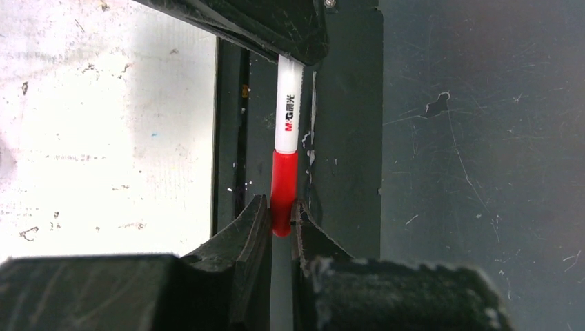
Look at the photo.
### Quick one: depth of the surface at (91, 142)? Give it in m.
0.254 m

### What depth would a depth sensor at the camera report for the surface at (333, 107)? Give it in m.
0.288 m

### which of the surface at (252, 49) and the surface at (557, 83) does the camera see from farther away
The surface at (557, 83)

### Camera distance of the surface at (274, 71)? Give it in m.
0.282 m

### I'd like the distance from the camera to the surface at (250, 62). Give it in m.
0.280 m

### What distance separates the surface at (25, 238) from the camera? Give it in m.
0.243 m

### The surface at (557, 83) is how far from the surface at (250, 62)? Give it in m.
0.339 m

